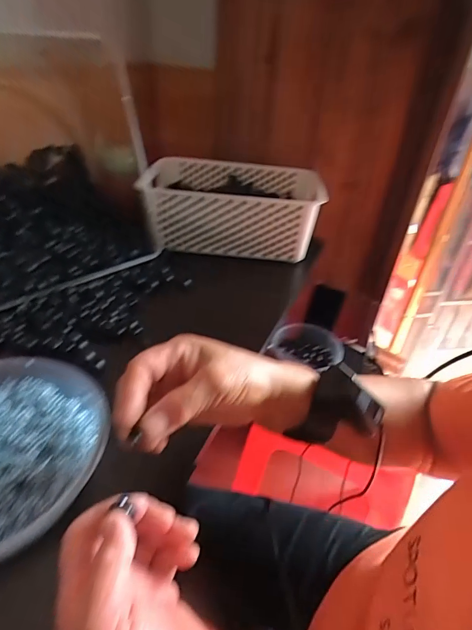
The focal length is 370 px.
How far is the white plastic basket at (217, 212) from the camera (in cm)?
70.0
